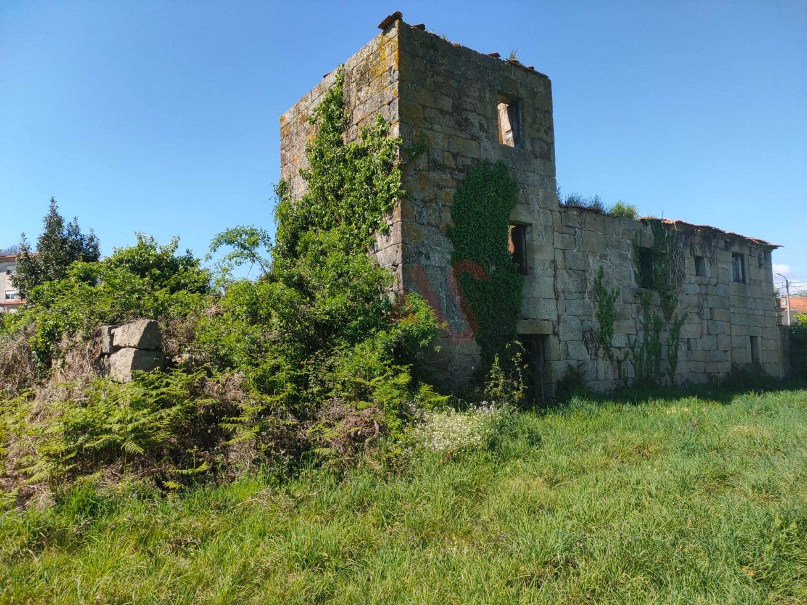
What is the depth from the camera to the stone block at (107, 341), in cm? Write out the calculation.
Opposite edges: (107, 325), (107, 354)
Physical span across the line of sight ≈ 37.1 cm
Span in the image = 354 - 325 = 29 px
Focal length ≈ 570 px
Depth = focal length * physical span / span in the image = 570 * 37.1 / 29 = 729.2 cm
